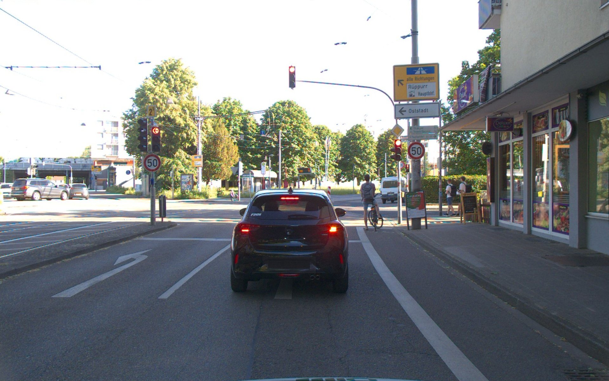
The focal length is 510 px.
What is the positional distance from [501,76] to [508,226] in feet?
14.5

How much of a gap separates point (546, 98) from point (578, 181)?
212 cm

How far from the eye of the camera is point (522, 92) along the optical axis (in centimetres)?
1096

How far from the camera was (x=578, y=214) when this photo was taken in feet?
35.3

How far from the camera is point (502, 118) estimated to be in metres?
13.8

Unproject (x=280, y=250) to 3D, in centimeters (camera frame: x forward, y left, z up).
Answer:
(691, 39, -81)

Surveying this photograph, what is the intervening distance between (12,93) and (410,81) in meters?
28.4

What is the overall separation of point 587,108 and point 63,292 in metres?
10.3

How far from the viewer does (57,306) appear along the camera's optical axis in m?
6.37

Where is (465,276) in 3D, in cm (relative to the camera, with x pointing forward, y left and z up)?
(882, -269, -145)

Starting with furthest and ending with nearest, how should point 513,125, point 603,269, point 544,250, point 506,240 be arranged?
point 513,125, point 506,240, point 544,250, point 603,269

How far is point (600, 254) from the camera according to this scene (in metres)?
9.75

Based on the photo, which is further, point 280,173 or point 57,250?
point 280,173

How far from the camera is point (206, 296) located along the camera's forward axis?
23.0ft

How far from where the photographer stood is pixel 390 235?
15848mm

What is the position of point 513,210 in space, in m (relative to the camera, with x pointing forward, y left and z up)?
(15.35, -6.11, -0.66)

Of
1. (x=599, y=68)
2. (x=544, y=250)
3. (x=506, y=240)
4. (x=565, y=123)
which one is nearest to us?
(x=599, y=68)

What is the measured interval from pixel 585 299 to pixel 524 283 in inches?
43.4

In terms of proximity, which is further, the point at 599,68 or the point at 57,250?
the point at 57,250

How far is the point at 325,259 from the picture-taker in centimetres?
686

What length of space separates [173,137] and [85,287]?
53.0 m

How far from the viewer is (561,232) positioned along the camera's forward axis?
38.9 feet

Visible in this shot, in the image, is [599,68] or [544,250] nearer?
[599,68]
